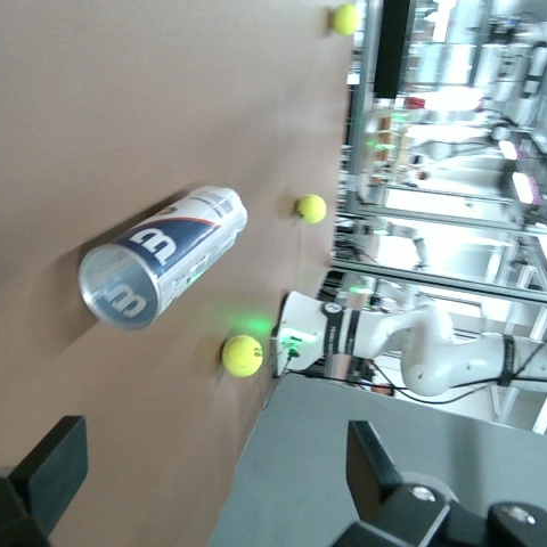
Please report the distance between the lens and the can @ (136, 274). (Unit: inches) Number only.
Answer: 14.2
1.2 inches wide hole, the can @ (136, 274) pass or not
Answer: nope
